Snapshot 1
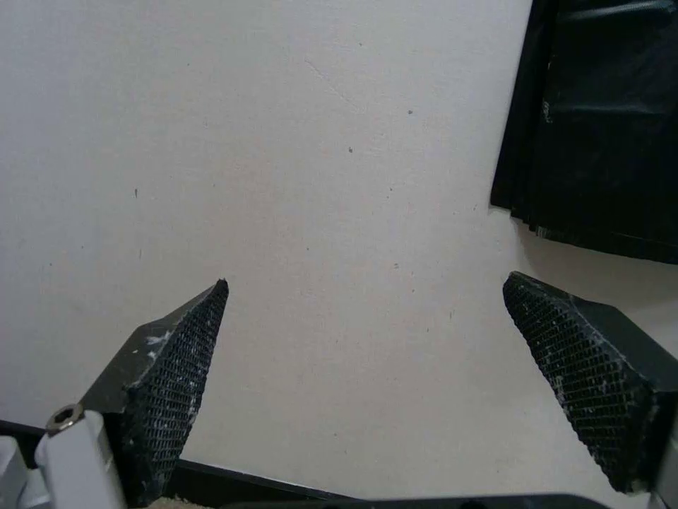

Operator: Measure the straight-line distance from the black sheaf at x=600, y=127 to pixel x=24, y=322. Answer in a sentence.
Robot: They're about 28.7 inches apart.
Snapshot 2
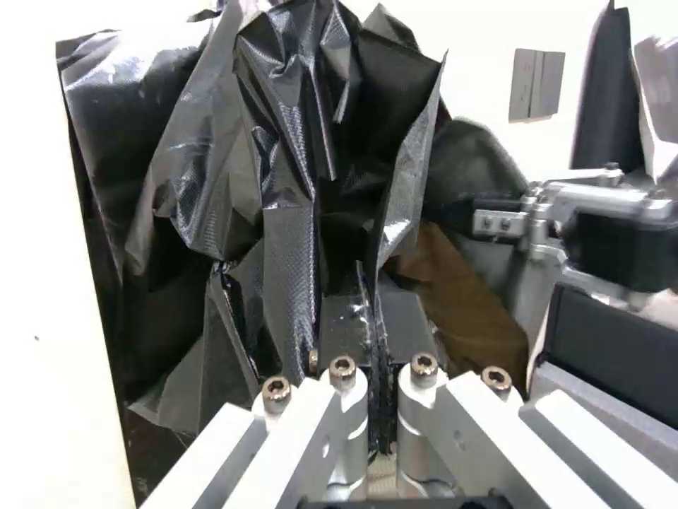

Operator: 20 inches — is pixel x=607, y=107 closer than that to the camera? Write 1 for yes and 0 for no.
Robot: 0
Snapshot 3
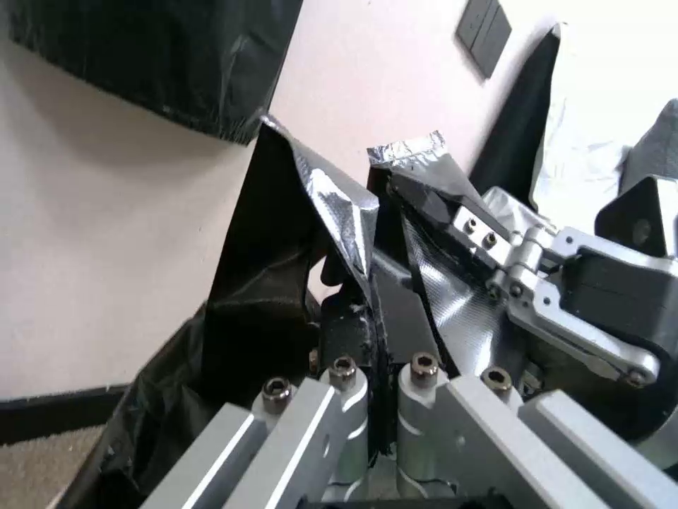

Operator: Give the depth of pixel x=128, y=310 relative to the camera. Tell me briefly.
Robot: About 18.8 inches from the camera.
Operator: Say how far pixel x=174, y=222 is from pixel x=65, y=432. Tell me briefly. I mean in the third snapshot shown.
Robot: Looks like 10.6 inches.
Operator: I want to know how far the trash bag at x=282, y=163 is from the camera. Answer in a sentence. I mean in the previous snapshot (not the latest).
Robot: I'd estimate 5.4 inches.
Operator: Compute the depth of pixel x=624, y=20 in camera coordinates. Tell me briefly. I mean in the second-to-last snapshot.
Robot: Close to 28.5 inches.
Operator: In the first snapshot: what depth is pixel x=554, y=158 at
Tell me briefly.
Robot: Somewhere near 13.7 inches.
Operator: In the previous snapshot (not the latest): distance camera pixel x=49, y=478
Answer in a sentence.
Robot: That's 11.7 inches.
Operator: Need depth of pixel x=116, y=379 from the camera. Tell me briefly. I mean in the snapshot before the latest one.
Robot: About 11.9 inches.
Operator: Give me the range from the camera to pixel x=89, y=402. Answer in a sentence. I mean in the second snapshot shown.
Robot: Pixel x=89, y=402 sits about 11.9 inches away.
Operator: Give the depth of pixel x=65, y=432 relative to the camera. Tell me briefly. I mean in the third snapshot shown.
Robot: About 18.6 inches.
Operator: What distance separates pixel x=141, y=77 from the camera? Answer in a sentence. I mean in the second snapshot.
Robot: That's 9.4 inches.
